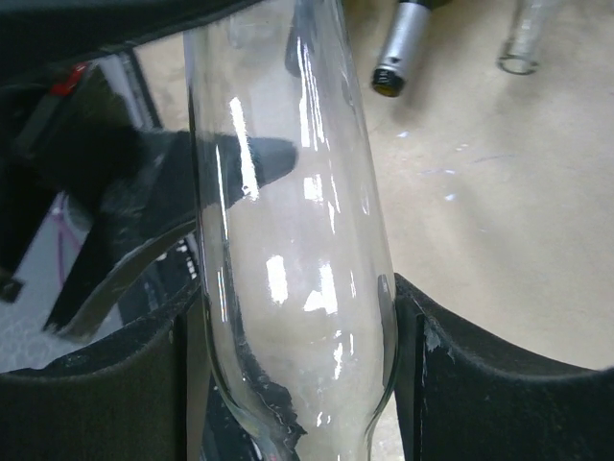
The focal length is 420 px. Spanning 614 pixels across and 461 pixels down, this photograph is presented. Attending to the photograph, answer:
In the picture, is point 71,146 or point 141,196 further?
point 141,196

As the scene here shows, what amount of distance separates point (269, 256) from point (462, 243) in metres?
0.253

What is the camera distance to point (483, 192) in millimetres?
335

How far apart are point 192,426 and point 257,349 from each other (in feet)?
0.085

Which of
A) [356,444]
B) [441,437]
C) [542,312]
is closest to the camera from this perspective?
[441,437]

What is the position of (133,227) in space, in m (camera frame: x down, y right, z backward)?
(-0.001, -0.071, -0.171)

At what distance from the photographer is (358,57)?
0.404 meters

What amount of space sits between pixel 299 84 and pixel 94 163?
0.317 feet

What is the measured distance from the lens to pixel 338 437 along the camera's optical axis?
4.53 inches

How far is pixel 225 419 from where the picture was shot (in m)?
0.391

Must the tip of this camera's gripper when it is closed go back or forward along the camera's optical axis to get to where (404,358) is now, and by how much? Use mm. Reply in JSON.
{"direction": "back", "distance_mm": 41}

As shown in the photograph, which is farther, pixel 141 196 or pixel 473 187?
pixel 473 187

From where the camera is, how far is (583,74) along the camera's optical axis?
319 millimetres

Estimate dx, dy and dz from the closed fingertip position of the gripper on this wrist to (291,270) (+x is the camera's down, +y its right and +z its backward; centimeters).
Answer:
(-0.6, -0.3, 2.9)

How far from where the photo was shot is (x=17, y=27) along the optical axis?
8.7 centimetres

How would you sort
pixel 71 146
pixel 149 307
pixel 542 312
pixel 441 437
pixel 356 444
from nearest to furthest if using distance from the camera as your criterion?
pixel 441 437, pixel 356 444, pixel 71 146, pixel 542 312, pixel 149 307

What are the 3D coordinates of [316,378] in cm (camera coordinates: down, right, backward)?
(4.1, 0.3, -11.4)

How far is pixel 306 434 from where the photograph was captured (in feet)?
0.376

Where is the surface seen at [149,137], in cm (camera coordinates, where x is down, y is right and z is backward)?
(-4.3, -7.3, -19.3)

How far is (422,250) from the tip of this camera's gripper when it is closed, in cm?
22.1

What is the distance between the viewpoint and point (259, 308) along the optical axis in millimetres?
118

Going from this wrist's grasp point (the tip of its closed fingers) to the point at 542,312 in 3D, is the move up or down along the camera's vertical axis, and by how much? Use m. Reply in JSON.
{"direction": "down", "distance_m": 0.043}

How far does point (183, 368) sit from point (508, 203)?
11.91 inches

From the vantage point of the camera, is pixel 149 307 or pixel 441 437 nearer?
pixel 441 437

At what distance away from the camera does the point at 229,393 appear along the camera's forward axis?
0.117m

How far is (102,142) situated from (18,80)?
8.4cm

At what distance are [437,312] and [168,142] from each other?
143 mm
